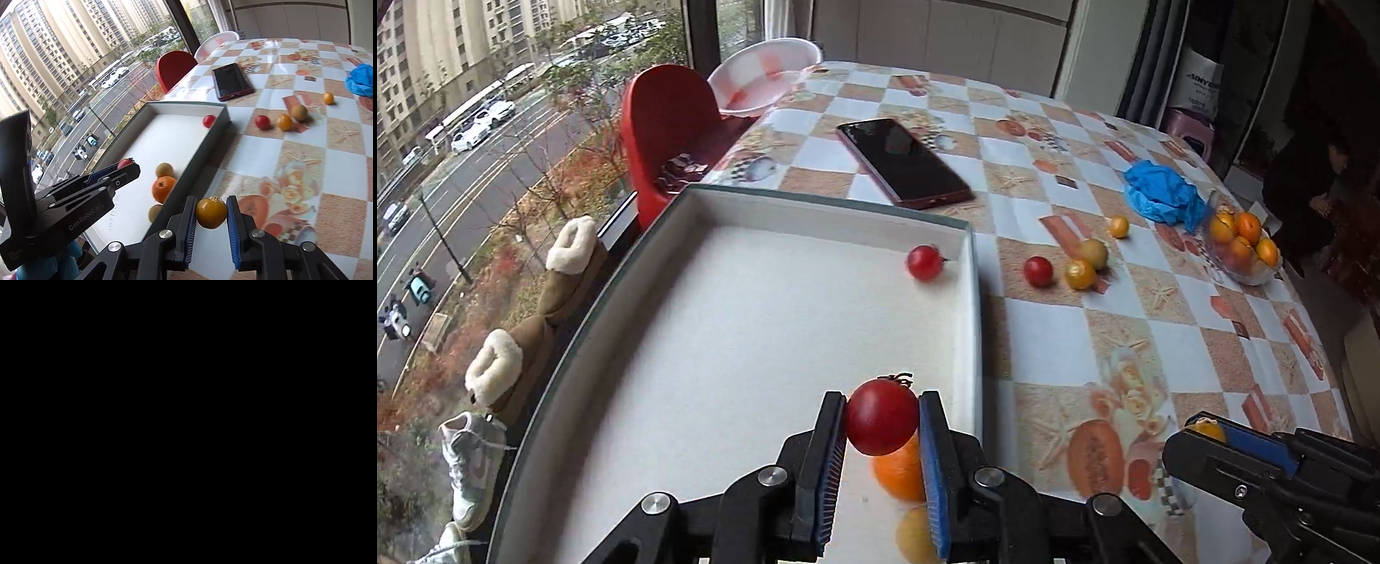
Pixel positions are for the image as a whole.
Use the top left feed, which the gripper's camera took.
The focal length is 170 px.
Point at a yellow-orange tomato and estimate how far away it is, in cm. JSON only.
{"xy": [211, 212], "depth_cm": 10.6}
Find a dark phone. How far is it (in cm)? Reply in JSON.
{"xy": [231, 81], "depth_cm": 34.6}
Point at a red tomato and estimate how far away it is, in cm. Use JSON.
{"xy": [263, 122], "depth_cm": 23.4}
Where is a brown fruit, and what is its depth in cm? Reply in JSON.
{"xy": [299, 113], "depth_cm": 21.5}
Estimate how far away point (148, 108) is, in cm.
36.0
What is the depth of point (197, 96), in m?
0.368
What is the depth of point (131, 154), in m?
0.309
